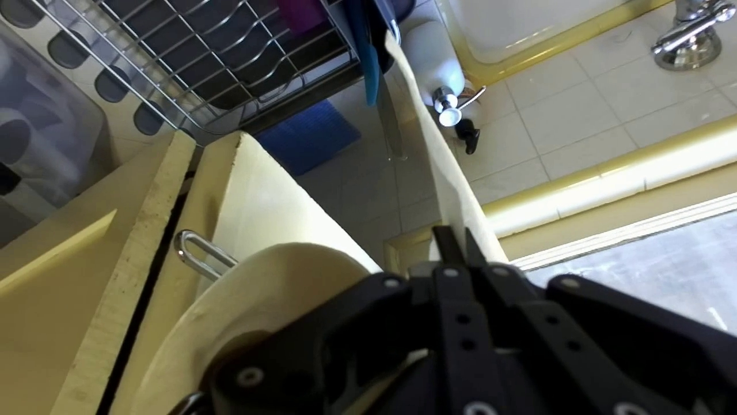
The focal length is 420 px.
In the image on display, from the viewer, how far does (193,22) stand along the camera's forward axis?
1.888 ft

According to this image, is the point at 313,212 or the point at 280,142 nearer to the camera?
the point at 313,212

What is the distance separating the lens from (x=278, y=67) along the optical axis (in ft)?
2.07

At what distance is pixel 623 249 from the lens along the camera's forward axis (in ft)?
1.87

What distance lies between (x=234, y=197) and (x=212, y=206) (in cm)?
1.7

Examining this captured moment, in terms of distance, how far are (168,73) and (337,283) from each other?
1.982ft

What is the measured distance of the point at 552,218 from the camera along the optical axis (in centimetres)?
57.7

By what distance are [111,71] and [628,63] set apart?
2.326ft

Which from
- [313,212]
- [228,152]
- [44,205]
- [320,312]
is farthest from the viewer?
[44,205]

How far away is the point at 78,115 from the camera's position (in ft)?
2.24

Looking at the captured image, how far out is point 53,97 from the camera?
2.131 feet

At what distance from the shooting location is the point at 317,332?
0.325ft

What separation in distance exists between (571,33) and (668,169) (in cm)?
28.5

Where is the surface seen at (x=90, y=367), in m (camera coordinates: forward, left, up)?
(0.230, 0.153, -0.086)

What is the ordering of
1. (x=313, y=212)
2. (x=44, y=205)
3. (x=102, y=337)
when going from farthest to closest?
(x=44, y=205), (x=313, y=212), (x=102, y=337)

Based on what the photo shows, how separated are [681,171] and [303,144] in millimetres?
584

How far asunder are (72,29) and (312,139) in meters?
0.38

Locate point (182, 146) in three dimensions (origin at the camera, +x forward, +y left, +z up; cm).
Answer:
(35.7, 16.0, 5.3)

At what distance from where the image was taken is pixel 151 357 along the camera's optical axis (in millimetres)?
232

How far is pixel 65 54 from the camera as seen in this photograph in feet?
1.73

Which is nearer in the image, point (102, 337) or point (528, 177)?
point (102, 337)

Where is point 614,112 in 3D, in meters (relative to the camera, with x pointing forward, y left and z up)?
(0.565, -0.325, 0.129)

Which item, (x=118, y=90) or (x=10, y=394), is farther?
(x=118, y=90)
